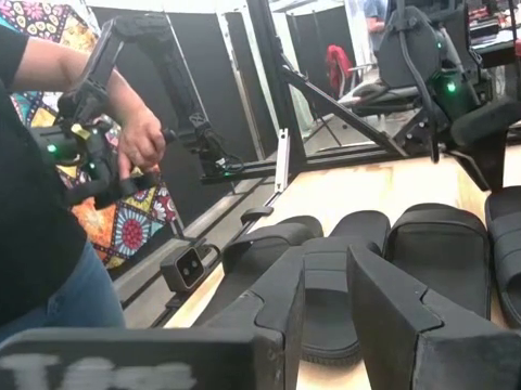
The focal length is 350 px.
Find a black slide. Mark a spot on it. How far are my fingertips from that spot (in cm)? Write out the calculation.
Where the fingertips would meet: pixel (328, 256), depth ≈ 10.9 cm
Black slide: pixel (437, 245), depth ≈ 35.8 cm
Forward = object depth − fingertip depth = 35.8 − 10.9 = 24.9 cm
Right of the fingertips ≈ 13.6 cm
Down from the fingertips ≈ 3.1 cm
Distance = √(forward² + right² + down²) = √(24.9² + 13.6² + 3.1²) = 28.5 cm
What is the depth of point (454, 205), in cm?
50.6
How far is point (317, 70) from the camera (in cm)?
423.8
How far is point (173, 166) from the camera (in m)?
2.74
